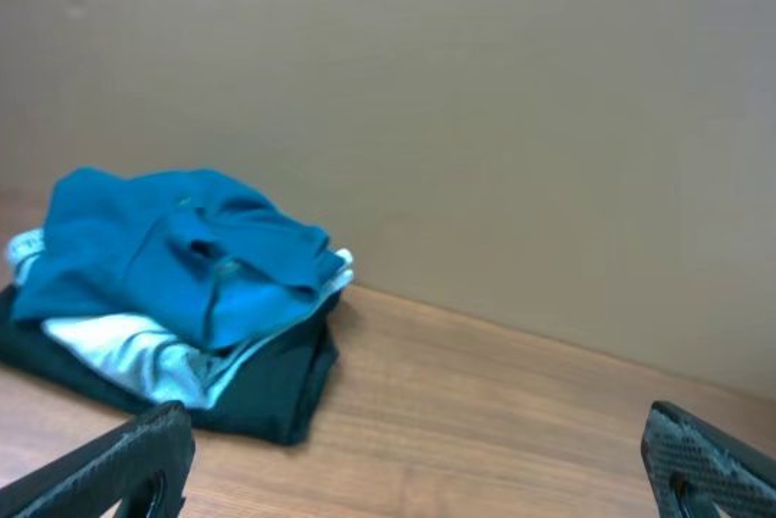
- From fingertips to the blue cloth near (173, 246), what's the distance? Roughly is fine. Spell it out.
- thirty-nine centimetres
